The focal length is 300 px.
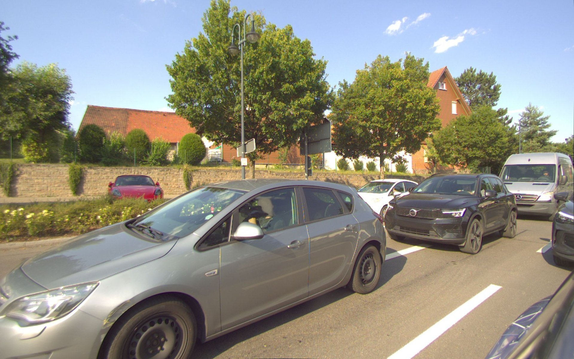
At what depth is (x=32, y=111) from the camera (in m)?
16.6

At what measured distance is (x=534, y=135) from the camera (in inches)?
1650

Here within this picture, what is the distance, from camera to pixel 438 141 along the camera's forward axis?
81.7 feet

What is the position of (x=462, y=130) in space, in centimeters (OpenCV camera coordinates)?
(1394, -337, 2309)

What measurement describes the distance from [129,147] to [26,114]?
5.88 meters

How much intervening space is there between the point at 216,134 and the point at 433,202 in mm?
11560

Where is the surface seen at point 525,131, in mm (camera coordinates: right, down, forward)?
(34150, -6015, 41904)

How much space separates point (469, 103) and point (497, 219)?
134 feet

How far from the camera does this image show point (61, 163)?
18300mm

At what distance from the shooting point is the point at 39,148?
62.4 ft

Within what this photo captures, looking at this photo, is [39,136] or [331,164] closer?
[39,136]

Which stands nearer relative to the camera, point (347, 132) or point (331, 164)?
point (347, 132)

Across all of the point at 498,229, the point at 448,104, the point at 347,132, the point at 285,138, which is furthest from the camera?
the point at 448,104

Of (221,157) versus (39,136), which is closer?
(39,136)

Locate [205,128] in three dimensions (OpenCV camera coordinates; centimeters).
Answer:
(-362, -213, 1380)

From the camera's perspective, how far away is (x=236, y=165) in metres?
25.9

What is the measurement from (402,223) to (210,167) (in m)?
18.7

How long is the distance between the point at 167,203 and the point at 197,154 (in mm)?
19823

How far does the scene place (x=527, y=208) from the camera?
1076 cm

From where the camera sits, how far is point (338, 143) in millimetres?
19932

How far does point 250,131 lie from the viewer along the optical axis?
45.0 ft

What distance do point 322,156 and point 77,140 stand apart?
20.4 meters

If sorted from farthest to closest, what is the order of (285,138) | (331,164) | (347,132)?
(331,164) > (347,132) > (285,138)
